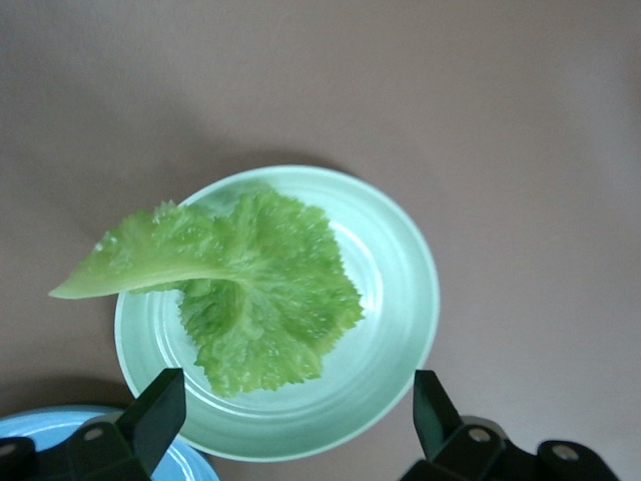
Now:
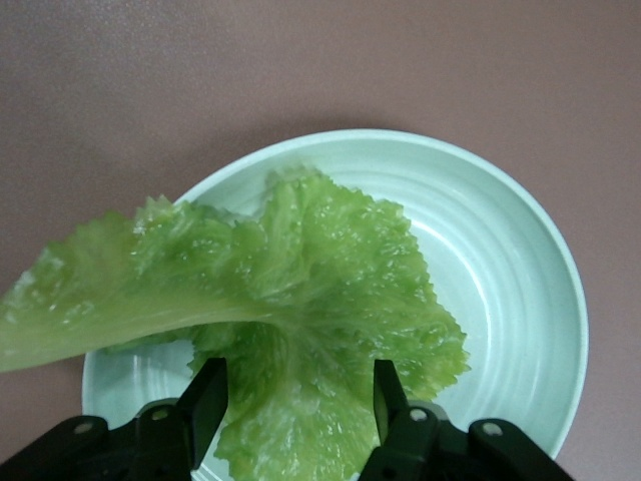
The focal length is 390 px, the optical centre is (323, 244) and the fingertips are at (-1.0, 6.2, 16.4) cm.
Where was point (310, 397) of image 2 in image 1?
[257, 328]
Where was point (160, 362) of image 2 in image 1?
[161, 304]
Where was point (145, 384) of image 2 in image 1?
[151, 318]
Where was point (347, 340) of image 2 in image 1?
[283, 294]
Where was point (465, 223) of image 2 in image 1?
[365, 224]
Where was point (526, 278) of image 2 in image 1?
[403, 261]
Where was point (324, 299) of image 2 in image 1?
[269, 267]
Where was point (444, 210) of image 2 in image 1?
[352, 215]
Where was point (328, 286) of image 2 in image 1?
[272, 259]
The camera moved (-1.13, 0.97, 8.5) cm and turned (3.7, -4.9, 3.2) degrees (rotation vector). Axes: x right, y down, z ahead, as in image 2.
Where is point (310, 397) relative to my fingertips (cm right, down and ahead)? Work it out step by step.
In image 1: (257, 328)
Lens distortion: small
Without the rotation = (257, 328) rotated by (-3.7, 4.9, -3.2) degrees = (296, 356)
Disparity in y = 356 - 397 = -41 px
Pixels from centre = 356 - 244 = 112 px
Depth = (focal length * move down - pixels from centre * move ahead) / disparity = (390 * 0.97 - 112 * 8.5) / (-41) = (378.3 - 952) / (-41) = -573.7 / (-41) = 14.0 cm
Right of the camera = (x - centre x) * depth / focal length = (310 - 323) * 14.0 / 390 = -0.5 cm
Down from the camera = (y - centre y) * depth / focal length = (397 - 244) * 14.0 / 390 = 5.5 cm
Offset = (right, down, depth) - fingertips = (-0.5, 5.5, 14.0) - (-1.0, 6.2, 16.4) = (0.5, -0.7, -2.4) cm
Between the fingers? yes
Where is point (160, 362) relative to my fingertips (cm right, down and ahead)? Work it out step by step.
In image 1: (161, 304)
Lens distortion: small
Without the rotation = (161, 304) rotated by (-3.7, 4.9, -3.2) degrees = (201, 336)
Disparity in x = 201 - 160 = 41 px
Pixels from centre = 201 - 323 = -122 px
Depth = (focal length * move right - pixels from centre * move ahead) / disparity = (390 * (-1.13) - (-122) * 8.5) / 41 = (-440.7 - (-1037)) / 41 = 596.3 / 41 = 14.5 cm
Right of the camera = (x - centre x) * depth / focal length = (160 - 323) * 14.5 / 390 = -6.1 cm
Down from the camera = (y - centre y) * depth / focal length = (362 - 244) * 14.5 / 390 = 4.4 cm
Offset = (right, down, depth) - fingertips = (-6.1, 4.4, 14.5) - (-1.0, 6.2, 16.4) = (-5.1, -1.8, -1.9) cm
Between the fingers? no
